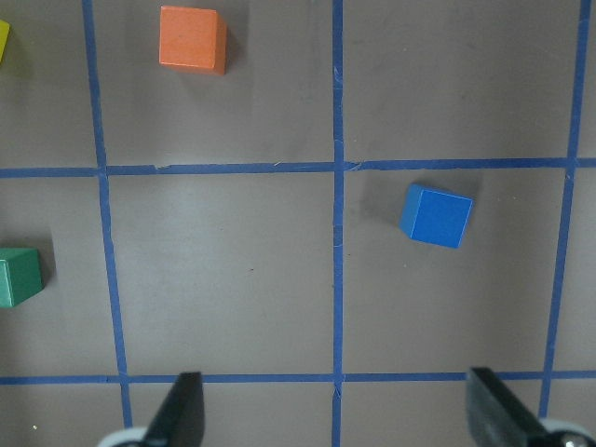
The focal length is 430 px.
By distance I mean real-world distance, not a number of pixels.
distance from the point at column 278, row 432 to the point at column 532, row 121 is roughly 43.7 centimeters
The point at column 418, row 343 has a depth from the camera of 48.0 centimeters.
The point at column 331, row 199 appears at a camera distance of 44.9 centimeters.
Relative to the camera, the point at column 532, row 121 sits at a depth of 43.1 centimeters.
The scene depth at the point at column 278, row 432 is 50.5 centimeters.
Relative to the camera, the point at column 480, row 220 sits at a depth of 45.1 centimeters.
